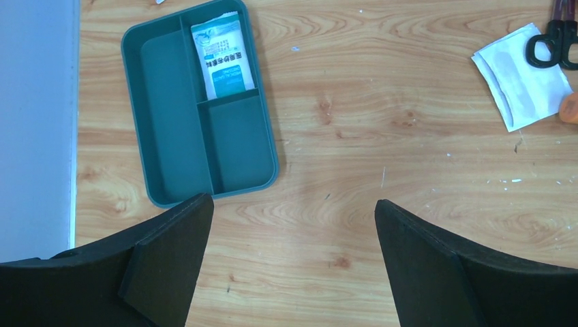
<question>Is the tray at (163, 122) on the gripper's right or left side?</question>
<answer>left</answer>
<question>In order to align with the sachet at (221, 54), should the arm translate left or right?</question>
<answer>Going by the photo, left.</answer>
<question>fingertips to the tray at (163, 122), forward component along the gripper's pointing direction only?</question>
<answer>Roughly 18.7 centimetres.</answer>
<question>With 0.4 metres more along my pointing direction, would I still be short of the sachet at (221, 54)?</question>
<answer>No</answer>
